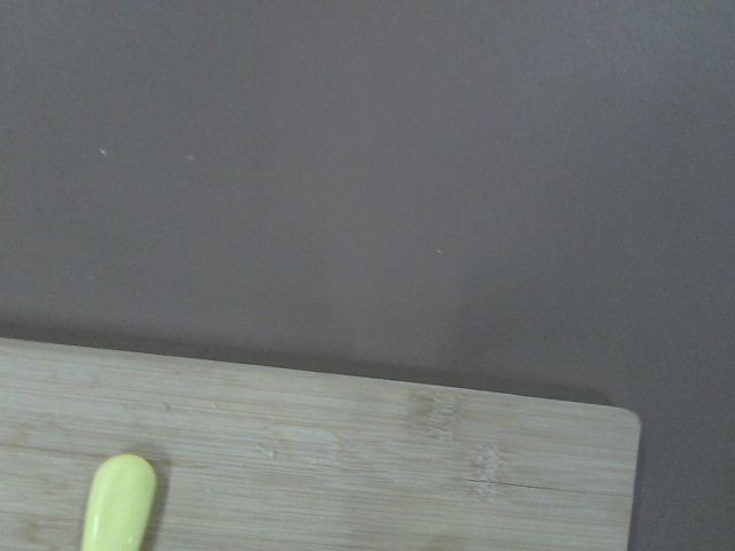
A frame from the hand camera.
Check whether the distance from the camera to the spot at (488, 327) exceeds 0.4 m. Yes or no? No
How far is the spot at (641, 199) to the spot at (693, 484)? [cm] 13.0 cm
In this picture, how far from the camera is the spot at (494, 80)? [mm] 239 mm
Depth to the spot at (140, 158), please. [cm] 22.7 cm
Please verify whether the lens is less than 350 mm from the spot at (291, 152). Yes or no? Yes
